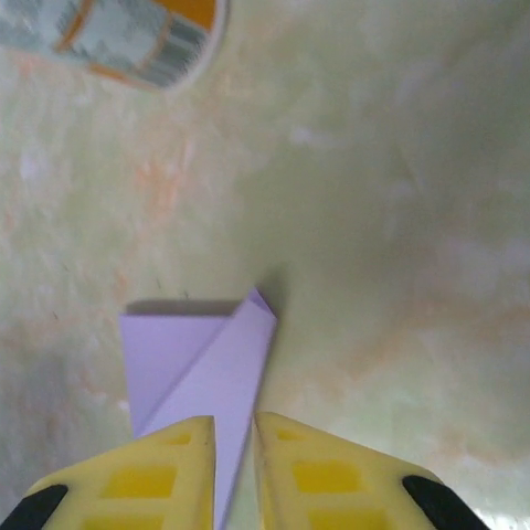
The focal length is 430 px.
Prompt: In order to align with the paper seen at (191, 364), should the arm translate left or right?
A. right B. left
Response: B

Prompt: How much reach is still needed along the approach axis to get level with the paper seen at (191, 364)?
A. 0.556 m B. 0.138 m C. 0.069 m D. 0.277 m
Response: C

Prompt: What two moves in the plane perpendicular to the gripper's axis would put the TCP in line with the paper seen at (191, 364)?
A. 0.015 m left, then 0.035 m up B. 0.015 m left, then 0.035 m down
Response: B

